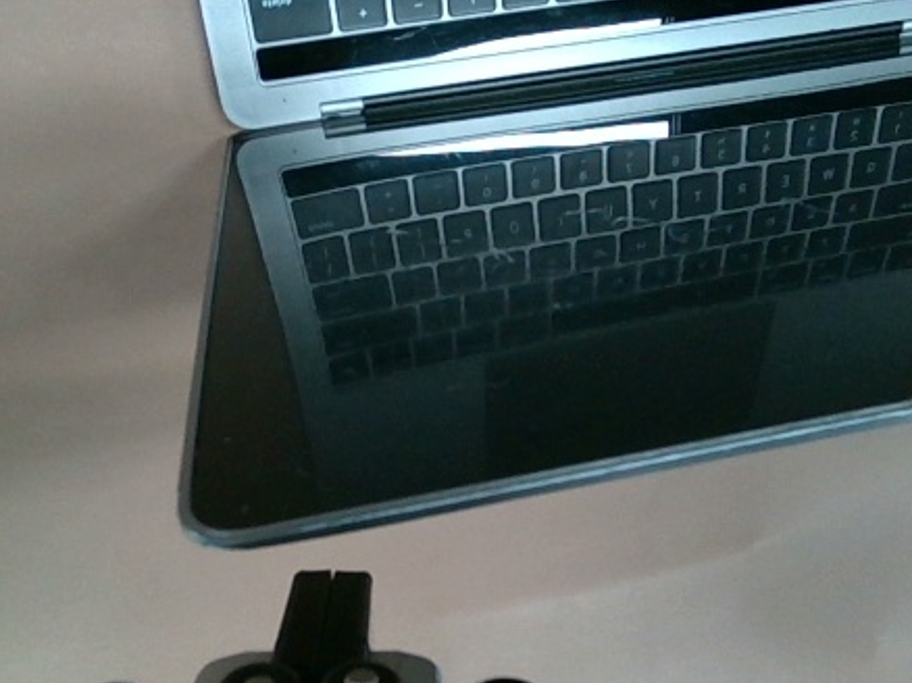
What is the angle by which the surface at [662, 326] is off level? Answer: 84 deg
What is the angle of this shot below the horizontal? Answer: 58 deg
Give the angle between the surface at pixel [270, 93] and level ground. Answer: 0 deg
